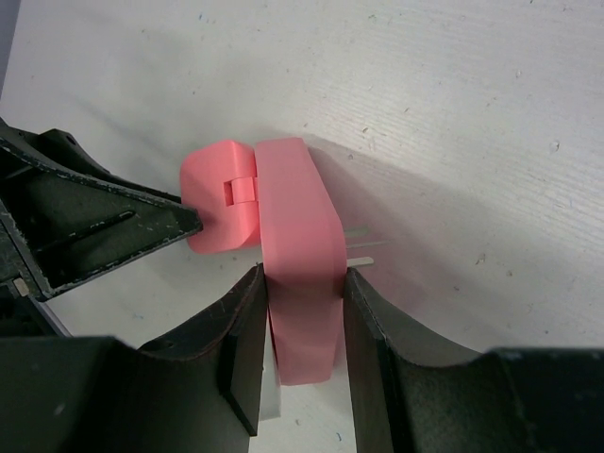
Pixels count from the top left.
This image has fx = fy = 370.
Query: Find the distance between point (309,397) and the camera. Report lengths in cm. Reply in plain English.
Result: Seen from the camera, point (309,397) lies at a depth of 24.5 cm.
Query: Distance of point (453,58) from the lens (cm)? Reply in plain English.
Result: In camera coordinates, point (453,58) has a depth of 20.2 cm.
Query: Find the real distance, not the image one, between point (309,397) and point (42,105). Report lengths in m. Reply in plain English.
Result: The actual distance between point (309,397) and point (42,105) is close to 0.465 m.
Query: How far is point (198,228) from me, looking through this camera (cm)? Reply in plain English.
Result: The distance from the camera to point (198,228) is 20.6 cm.
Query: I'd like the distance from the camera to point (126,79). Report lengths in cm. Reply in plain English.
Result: Relative to the camera, point (126,79) sits at a depth of 35.8 cm.
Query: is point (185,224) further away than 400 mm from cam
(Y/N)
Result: N
